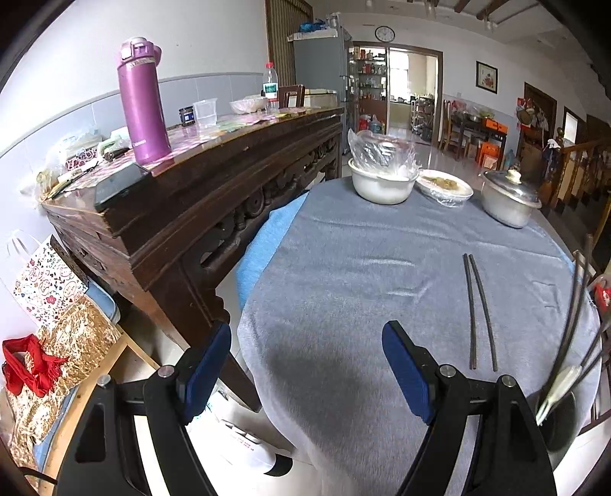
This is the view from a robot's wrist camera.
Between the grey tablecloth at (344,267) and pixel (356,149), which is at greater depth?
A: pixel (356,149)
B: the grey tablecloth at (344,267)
A: pixel (356,149)

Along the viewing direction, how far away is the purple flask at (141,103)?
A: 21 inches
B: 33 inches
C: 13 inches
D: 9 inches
D: 9 inches

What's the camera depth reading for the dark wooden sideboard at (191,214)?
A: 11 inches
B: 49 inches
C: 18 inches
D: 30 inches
A: 11 inches

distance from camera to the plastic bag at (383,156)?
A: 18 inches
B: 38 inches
A: 18 inches

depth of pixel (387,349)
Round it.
4 inches.

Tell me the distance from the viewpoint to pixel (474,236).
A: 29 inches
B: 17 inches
B: 17 inches

